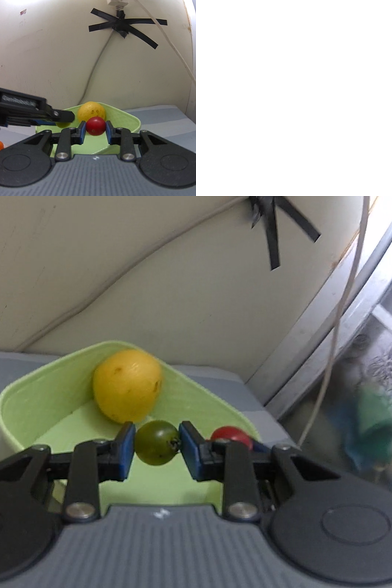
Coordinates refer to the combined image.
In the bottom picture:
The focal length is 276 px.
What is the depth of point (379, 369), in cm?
36.6
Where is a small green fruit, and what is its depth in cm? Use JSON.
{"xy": [156, 441], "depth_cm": 13.7}
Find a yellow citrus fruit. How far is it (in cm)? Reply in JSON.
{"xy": [127, 385], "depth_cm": 20.9}
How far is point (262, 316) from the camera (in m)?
0.40
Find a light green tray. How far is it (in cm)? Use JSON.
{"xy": [21, 405], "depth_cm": 16.2}
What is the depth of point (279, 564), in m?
0.04
